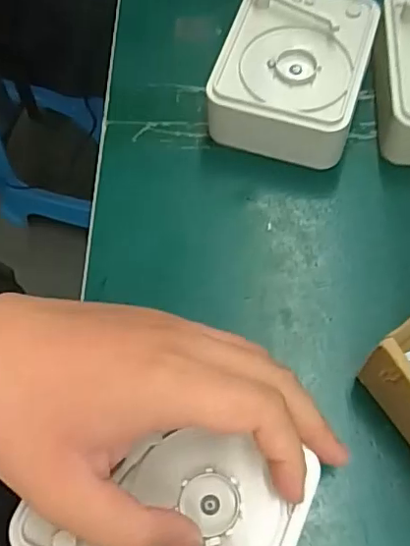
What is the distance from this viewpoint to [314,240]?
36.5cm

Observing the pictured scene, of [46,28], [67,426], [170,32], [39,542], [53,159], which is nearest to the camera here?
[67,426]

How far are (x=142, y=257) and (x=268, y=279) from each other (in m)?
0.087

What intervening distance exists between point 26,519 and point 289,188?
0.253 meters

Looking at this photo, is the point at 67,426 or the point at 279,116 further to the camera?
the point at 279,116

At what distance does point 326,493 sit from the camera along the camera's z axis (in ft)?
0.977

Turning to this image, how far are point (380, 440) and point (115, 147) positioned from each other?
10.51 inches

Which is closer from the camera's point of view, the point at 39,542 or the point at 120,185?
the point at 39,542

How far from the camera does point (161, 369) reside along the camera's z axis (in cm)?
22.4

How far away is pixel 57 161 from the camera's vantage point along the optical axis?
117.8 cm

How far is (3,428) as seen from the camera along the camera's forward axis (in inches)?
9.09

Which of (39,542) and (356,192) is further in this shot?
(356,192)

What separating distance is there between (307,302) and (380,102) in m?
0.158

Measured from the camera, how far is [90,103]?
77.7 centimetres

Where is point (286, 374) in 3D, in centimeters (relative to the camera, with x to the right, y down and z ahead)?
(3.8, 4.7, 25.3)

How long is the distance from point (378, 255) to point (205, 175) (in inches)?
5.20

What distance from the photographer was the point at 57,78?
74.3cm

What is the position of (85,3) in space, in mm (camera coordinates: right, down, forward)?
(-137, -312, 671)

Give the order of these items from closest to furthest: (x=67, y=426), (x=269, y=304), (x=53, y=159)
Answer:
(x=67, y=426) < (x=269, y=304) < (x=53, y=159)

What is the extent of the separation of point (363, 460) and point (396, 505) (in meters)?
0.029

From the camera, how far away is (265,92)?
14.36 inches

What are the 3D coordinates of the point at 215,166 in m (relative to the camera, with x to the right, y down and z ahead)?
(0.008, -0.075, 0.396)

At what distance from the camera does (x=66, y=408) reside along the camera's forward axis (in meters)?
0.225
